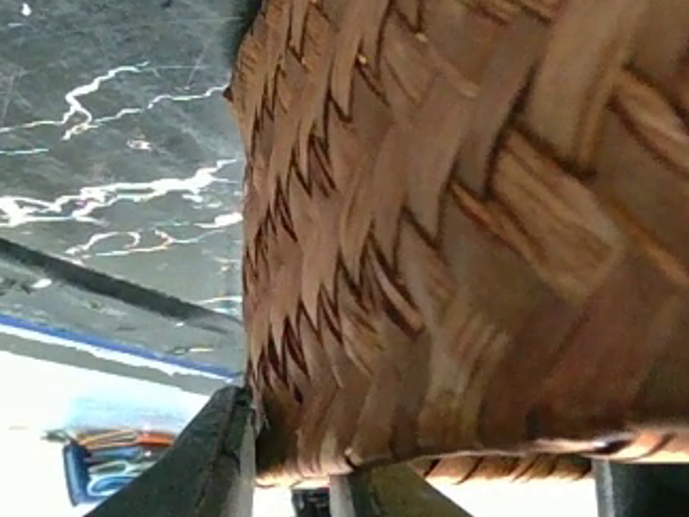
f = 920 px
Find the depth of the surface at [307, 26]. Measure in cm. 13.9 centimeters.
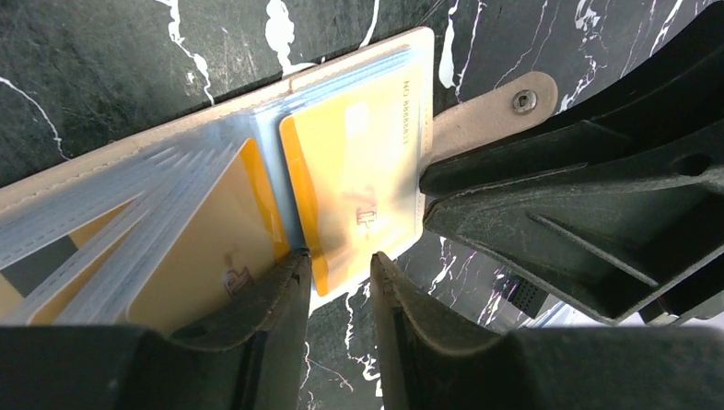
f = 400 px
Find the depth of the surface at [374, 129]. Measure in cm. 14.0 centimeters.
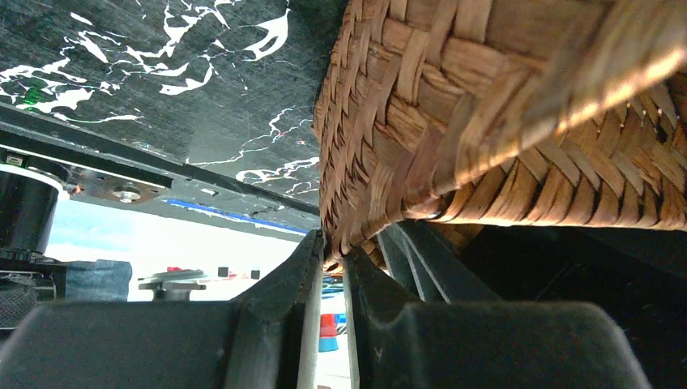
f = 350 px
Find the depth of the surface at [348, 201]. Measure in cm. 11.9 centimeters.
